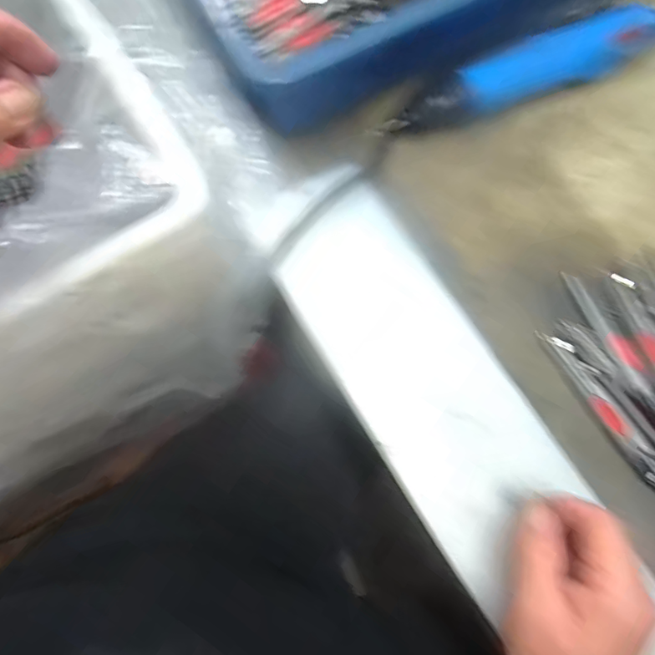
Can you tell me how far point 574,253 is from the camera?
346 mm

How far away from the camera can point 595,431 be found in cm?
30.6

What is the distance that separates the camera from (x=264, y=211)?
32.6 cm

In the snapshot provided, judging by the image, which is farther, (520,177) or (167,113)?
(520,177)

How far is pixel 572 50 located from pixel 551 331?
0.207 m

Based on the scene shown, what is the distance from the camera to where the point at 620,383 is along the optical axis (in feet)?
1.001

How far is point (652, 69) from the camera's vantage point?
38.9 cm

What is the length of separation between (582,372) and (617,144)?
0.625 feet

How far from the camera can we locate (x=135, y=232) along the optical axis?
258mm

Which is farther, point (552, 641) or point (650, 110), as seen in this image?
point (650, 110)

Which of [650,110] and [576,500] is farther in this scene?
[650,110]

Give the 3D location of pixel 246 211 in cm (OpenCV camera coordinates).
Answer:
(-5.3, -7.5, 31.6)

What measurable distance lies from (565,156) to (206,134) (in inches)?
10.56

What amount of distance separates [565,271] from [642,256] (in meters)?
0.055

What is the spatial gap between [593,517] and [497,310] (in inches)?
5.64

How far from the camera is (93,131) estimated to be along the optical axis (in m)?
0.253

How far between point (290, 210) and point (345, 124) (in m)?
0.082

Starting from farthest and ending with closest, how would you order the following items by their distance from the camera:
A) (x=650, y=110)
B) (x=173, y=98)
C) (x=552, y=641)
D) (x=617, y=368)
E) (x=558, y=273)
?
(x=650, y=110) → (x=558, y=273) → (x=617, y=368) → (x=173, y=98) → (x=552, y=641)

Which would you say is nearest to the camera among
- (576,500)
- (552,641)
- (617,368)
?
(552,641)

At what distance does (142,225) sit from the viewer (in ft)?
0.847

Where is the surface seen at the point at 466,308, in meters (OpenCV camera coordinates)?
(0.096, -0.013, 0.338)

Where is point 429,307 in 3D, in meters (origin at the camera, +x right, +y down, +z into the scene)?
(0.071, -0.014, 0.339)

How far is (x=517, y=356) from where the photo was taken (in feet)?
1.060
